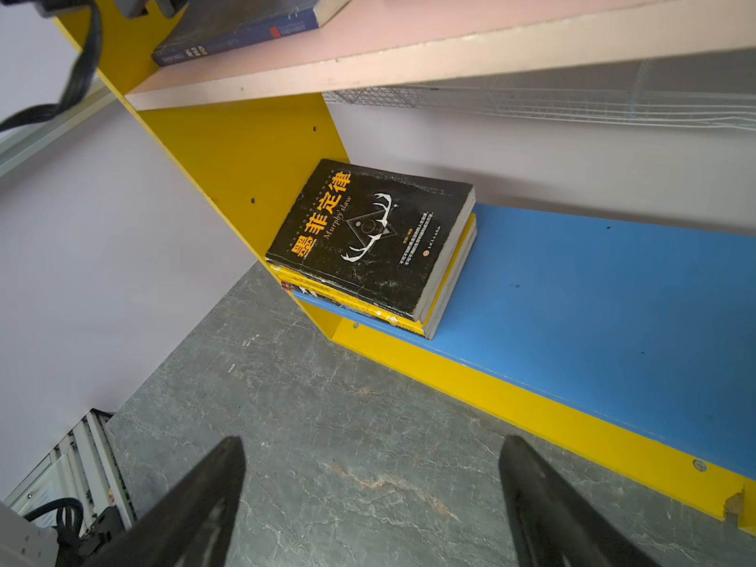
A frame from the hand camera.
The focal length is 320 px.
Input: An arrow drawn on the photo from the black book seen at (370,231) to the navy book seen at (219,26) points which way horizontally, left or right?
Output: left
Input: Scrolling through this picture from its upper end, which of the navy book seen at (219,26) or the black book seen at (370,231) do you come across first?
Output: the navy book
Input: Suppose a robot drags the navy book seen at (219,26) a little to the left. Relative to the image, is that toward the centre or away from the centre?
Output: away from the centre
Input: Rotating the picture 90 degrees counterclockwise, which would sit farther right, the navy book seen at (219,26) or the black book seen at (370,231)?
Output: the black book
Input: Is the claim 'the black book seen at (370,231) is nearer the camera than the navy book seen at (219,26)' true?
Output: no
